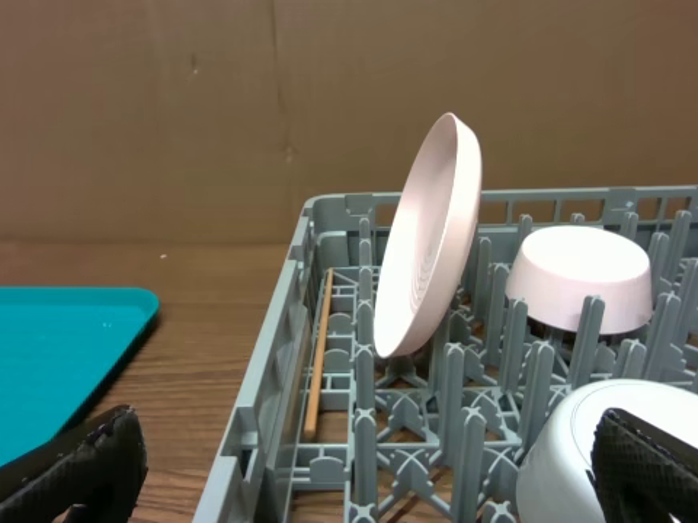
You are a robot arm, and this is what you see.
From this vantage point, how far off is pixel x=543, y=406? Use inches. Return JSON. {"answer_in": 10.6}
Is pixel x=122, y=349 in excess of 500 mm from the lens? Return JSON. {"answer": false}
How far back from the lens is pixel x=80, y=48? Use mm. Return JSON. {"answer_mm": 573}
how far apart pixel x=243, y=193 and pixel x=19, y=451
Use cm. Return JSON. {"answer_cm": 38.0}
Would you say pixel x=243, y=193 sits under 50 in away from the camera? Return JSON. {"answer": true}
